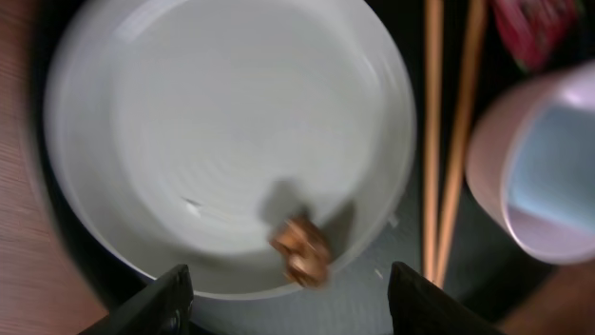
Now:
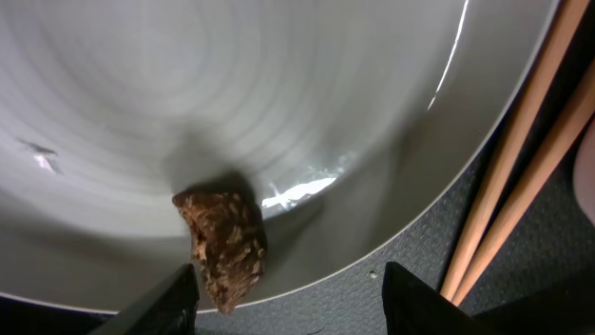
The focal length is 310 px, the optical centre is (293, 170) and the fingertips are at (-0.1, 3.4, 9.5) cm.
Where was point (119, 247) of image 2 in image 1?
[232, 262]
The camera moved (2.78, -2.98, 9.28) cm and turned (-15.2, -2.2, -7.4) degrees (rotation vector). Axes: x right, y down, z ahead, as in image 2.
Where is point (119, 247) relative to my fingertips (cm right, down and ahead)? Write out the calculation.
Same point in image 1: (232, 262)
Lens distortion: small
Without the rotation = (232, 262) rotated by (15.2, 2.2, 7.4) degrees = (241, 170)
Disparity in x = 241 - 119 = 122 px
Pixels from centre = 241 - 293 = -52 px
Depth = (focal length * move right - pixels from centre * move ahead) / disparity = (310 * 2.78 - (-52) * 9.28) / 122 = (861.8 - (-482.56)) / 122 = 1344.36 / 122 = 11.0 cm
Right of the camera = (x - centre x) * depth / focal length = (119 - 293) * 11.0 / 310 = -6.2 cm
Down from the camera = (y - centre y) * depth / focal length = (247 - 170) * 11.0 / 310 = 2.7 cm
Offset = (right, down, depth) - fingertips = (-6.2, 2.7, 11.0) - (-0.1, 3.4, 9.5) = (-6.1, -0.7, 1.5) cm
Is that point where the fingertips would close? no
